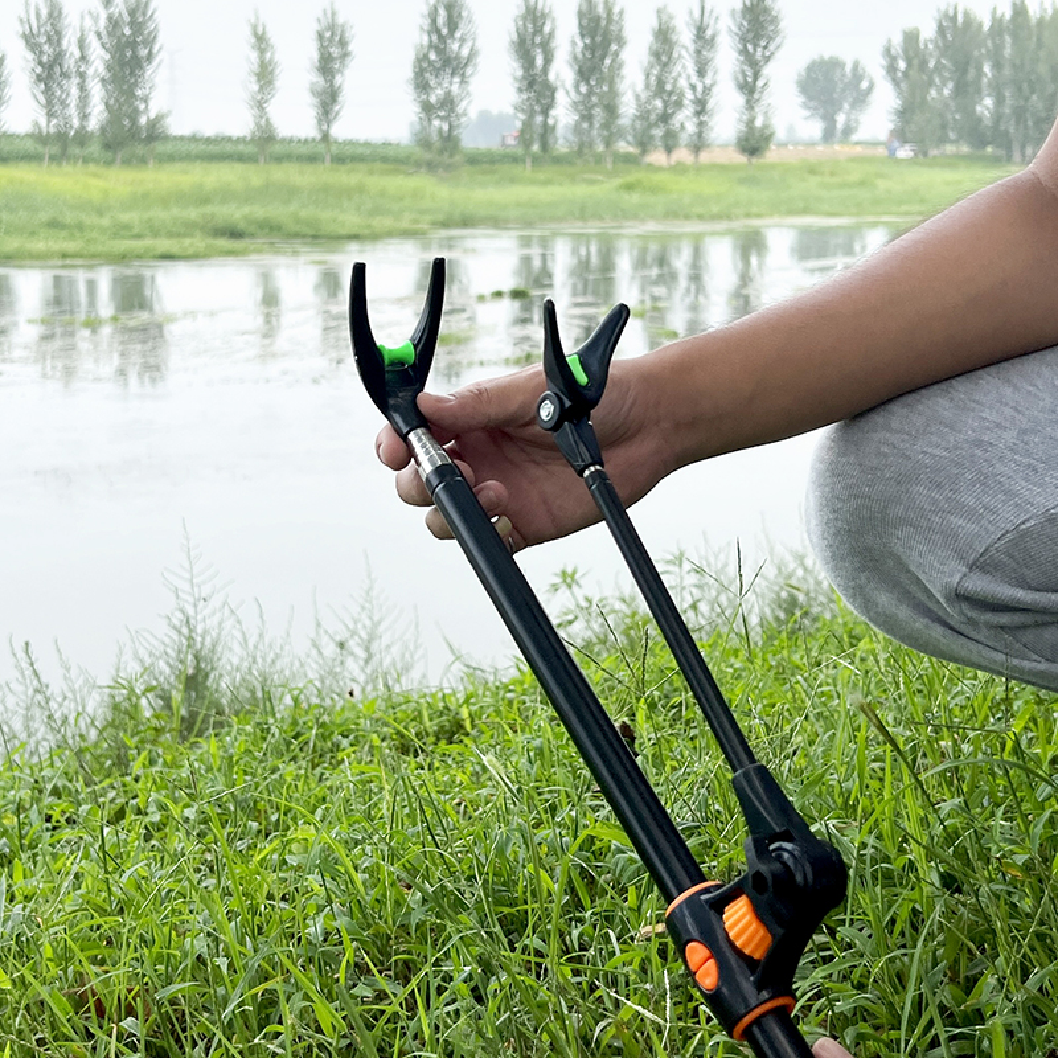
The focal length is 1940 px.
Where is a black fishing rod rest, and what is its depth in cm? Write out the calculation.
Pixel: (780, 841)
Edges: (548, 302), (802, 1053)
Span in pixels = sqrt((802 - 548)^2 + (1053 - 302)^2) = 793 px
Actual span ≈ 41.3 cm
Distance from the camera = focal length * actual span / span in pixels = 1940 * 41.3 / 793 = 101.0 cm
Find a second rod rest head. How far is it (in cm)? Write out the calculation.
Pixel: (400, 361)
Edges: (361, 261), (402, 437)
Span in pixels = sqrt((402 - 361)^2 + (437 - 261)^2) = 181 px
Actual span ≈ 11.4 cm
Distance from the camera = focal length * actual span / span in pixels = 1940 * 11.4 / 181 = 122.2 cm
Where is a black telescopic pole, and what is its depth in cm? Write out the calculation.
Pixel: (558, 676)
Edges: (415, 430), (685, 890)
Span in pixels = sqrt((685 - 415)^2 + (890 - 430)^2) = 533 px
Actual span ≈ 29.9 cm
Distance from the camera = focal length * actual span / span in pixels = 1940 * 29.9 / 533 = 108.8 cm
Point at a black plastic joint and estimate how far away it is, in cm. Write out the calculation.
Pixel: (569, 431)
Edges: (544, 393), (594, 466)
Span in pixels = sqrt((594 - 544)^2 + (466 - 393)^2) = 88 px
Actual span ≈ 5.3 cm
Distance from the camera = focal length * actual span / span in pixels = 1940 * 5.3 / 88 = 116.8 cm
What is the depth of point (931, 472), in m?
1.183
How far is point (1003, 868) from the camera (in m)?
1.389
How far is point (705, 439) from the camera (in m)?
1.324
